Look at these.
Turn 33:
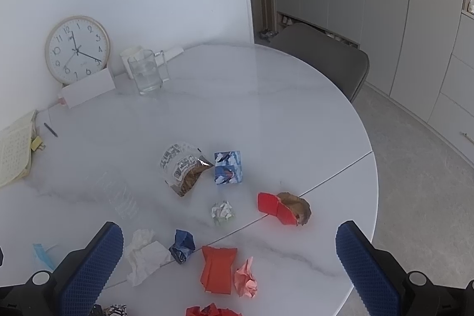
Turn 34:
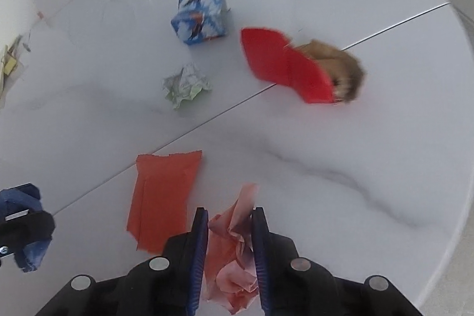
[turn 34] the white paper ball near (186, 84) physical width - 38 mm.
